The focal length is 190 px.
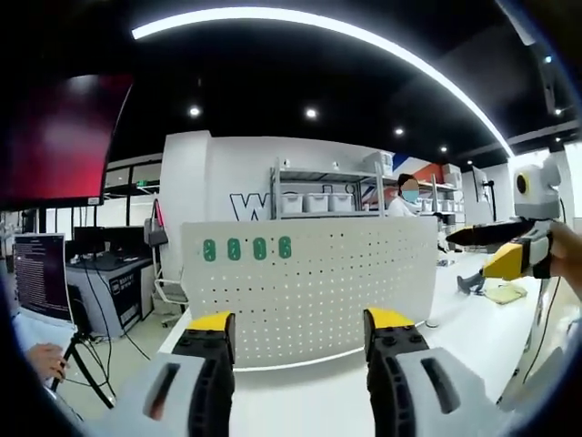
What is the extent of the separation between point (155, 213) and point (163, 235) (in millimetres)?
322

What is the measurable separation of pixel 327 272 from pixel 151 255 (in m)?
2.807

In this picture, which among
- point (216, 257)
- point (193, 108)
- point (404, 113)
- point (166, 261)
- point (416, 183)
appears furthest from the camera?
point (404, 113)

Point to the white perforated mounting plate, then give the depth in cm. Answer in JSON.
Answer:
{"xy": [315, 286], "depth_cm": 40.6}

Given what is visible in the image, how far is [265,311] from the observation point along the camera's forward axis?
38.0cm

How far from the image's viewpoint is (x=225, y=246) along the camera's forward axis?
36.5cm

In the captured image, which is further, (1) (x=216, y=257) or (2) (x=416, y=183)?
(2) (x=416, y=183)

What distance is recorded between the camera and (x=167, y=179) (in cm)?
220.7

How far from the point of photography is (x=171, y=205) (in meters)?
2.218

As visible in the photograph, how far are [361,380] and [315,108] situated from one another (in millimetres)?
3158

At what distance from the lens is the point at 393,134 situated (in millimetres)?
3062

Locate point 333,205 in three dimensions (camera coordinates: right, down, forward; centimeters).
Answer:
(47.4, -22.1, 240.6)

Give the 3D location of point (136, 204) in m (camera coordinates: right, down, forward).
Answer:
(-2.989, -0.344, 2.682)

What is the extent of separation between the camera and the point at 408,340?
0.232ft

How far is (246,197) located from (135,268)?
183.2 centimetres

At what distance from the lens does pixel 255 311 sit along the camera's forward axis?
14.77 inches

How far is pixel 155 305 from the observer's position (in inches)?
73.97

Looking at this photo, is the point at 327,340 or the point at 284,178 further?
the point at 284,178
